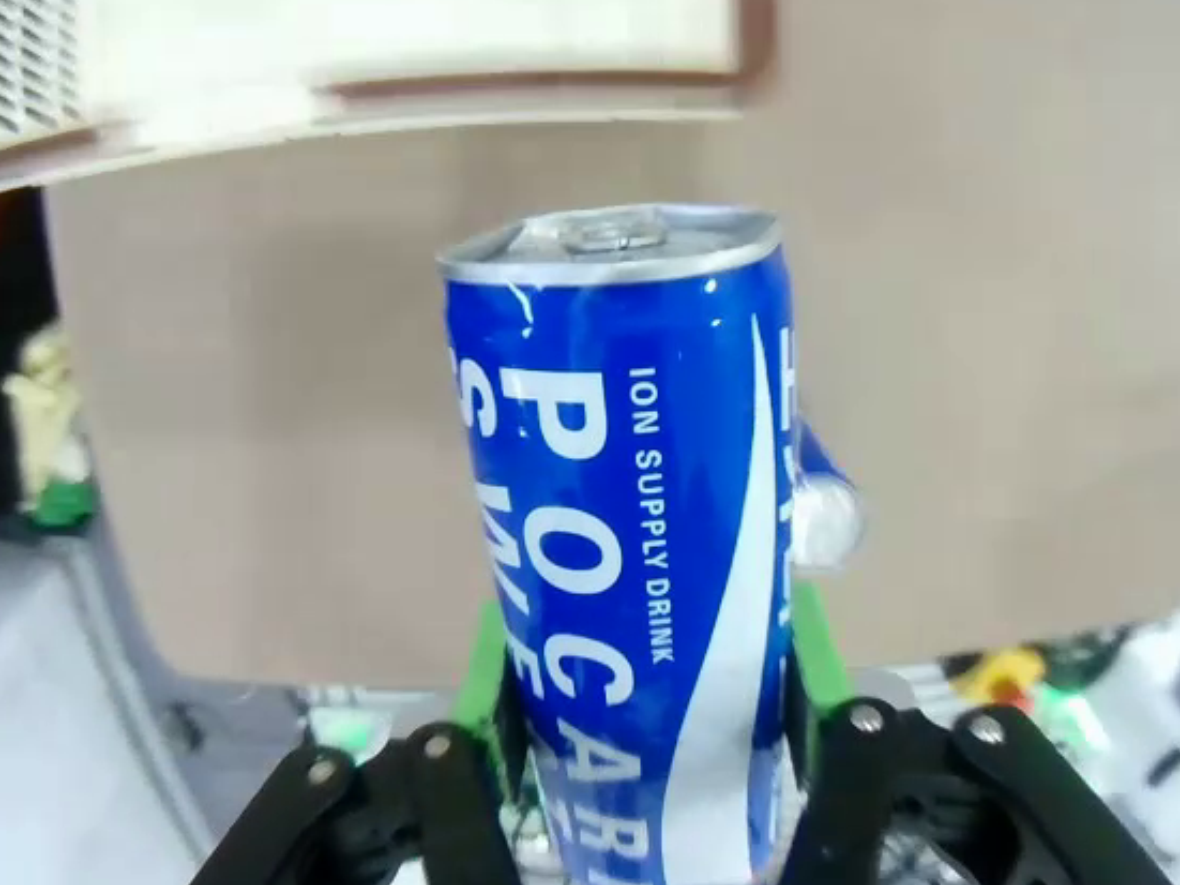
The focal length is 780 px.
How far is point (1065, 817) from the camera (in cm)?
7.8
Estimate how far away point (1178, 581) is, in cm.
58.7
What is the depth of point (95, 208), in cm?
41.7
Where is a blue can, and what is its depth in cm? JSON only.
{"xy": [622, 346], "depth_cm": 9.0}
